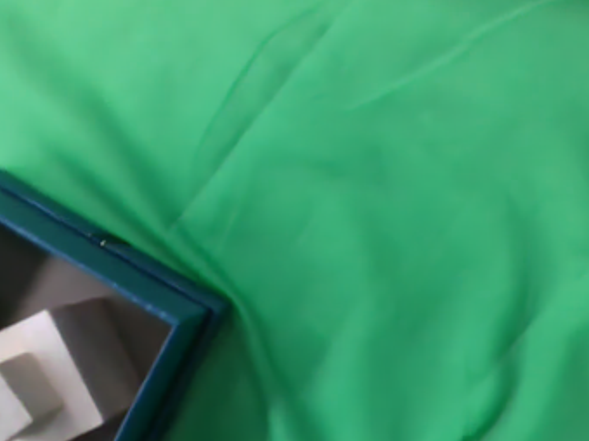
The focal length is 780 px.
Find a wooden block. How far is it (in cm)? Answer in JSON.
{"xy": [68, 336], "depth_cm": 37.5}
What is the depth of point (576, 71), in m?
0.382
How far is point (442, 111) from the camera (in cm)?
39.4
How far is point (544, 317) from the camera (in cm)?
39.5
